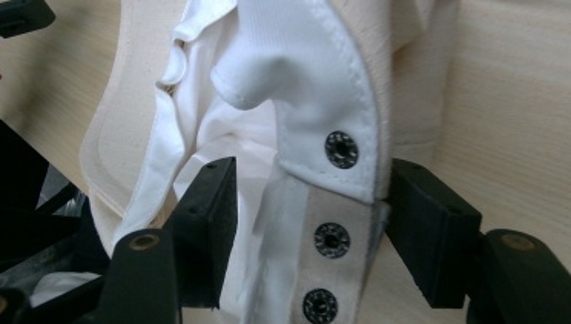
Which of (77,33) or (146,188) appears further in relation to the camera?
(77,33)

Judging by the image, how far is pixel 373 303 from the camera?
17.3 cm

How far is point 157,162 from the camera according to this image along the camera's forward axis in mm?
187

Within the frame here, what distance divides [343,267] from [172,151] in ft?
0.428

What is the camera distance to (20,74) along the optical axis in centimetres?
35.6

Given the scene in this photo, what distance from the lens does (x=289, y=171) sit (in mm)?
92

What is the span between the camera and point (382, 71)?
2.93 inches

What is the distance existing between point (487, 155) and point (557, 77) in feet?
0.130

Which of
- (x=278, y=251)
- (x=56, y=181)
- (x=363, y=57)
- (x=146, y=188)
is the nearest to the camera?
(x=363, y=57)

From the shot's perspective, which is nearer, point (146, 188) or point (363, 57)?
point (363, 57)

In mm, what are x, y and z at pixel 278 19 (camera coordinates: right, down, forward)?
(-2, -32, 74)

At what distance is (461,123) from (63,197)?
145.3cm

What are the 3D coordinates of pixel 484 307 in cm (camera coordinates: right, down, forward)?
(4.1, 3.0, 6.9)

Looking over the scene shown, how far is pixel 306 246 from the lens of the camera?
9.2 centimetres

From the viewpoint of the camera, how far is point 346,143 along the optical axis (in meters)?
0.083

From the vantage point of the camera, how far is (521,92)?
141 mm

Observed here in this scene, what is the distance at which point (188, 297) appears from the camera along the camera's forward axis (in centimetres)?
7.6

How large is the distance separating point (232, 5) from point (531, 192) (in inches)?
6.78

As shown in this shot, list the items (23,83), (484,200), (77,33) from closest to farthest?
(484,200) < (77,33) < (23,83)

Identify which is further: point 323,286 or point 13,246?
point 13,246

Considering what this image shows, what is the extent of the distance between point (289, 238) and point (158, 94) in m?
0.151

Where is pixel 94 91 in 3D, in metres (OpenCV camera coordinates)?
(-0.168, -0.062, 0.290)

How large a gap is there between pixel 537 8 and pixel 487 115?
4.6 cm
